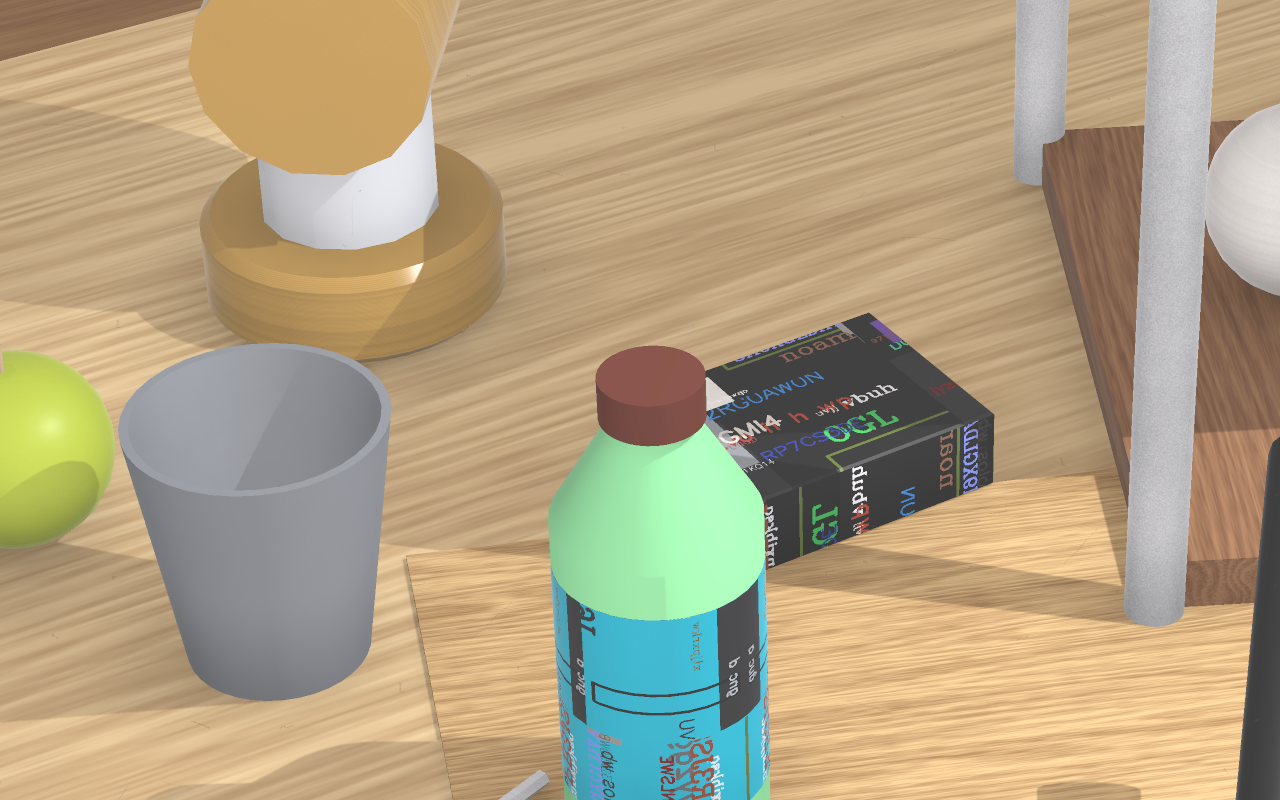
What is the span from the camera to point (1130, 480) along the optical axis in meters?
1.18

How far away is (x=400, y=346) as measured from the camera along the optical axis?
1338 millimetres

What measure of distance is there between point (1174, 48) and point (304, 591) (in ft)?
0.99

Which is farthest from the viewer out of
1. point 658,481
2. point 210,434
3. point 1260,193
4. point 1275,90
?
point 1275,90

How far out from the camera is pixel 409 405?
1.32 meters

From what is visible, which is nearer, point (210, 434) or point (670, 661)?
point (670, 661)

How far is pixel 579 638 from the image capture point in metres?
1.08

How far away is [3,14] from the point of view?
10.142 feet

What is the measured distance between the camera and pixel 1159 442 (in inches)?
45.73

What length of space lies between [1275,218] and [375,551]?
32.5cm

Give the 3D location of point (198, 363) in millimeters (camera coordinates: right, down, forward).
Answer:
(-136, -11, 1191)

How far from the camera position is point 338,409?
1195 mm

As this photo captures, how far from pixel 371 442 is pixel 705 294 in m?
0.25

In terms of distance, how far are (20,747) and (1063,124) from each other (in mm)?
466

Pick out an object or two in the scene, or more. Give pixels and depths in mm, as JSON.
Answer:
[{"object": "cup", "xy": [268, 551], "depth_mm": 1145}, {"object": "box", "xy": [846, 434], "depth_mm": 1243}]

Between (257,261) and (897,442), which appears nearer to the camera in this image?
(897,442)

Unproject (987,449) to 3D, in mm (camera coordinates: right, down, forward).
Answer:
(113, 16, 1257)

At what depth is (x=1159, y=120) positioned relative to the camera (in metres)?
1.10
